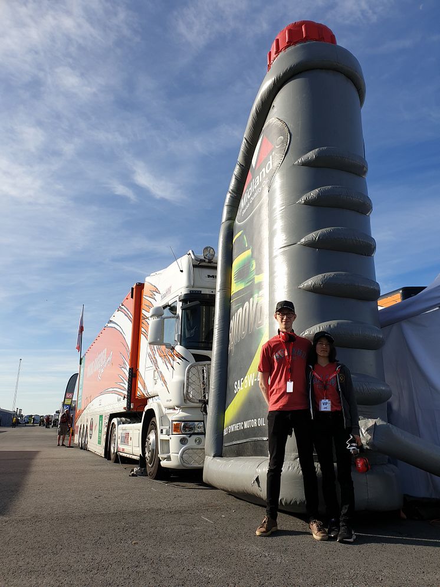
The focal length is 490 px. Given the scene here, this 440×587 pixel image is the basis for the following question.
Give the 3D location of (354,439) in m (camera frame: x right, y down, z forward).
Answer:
(1.02, 1.11, 3.69)

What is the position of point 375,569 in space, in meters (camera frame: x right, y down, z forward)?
(0.93, 1.66, 2.92)

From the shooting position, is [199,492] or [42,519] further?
[199,492]

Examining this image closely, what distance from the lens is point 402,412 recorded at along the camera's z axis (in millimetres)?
5078

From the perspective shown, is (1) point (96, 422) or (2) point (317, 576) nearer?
(2) point (317, 576)

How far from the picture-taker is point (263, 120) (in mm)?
5836

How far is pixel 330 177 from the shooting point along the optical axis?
4984mm

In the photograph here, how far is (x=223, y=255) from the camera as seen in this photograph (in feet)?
20.3

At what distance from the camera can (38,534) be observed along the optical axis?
12.3ft

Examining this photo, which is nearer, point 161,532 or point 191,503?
point 161,532

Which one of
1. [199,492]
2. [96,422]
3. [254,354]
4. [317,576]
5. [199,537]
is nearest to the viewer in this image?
[317,576]

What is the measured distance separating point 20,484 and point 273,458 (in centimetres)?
460

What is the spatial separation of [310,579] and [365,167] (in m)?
3.96

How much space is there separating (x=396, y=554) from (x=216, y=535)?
1289 millimetres

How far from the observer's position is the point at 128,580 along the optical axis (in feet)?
8.95

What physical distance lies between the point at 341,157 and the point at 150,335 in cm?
389

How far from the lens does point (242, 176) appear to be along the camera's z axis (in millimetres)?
6242

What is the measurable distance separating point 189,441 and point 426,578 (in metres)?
4.39

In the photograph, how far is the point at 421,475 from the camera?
475 centimetres

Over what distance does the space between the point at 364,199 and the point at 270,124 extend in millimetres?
1445

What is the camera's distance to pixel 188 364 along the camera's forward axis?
23.1 feet

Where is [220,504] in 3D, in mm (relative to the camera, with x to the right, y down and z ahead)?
(9, 2228, 5129)

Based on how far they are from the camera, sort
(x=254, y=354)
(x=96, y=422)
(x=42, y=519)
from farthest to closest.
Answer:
(x=96, y=422)
(x=254, y=354)
(x=42, y=519)
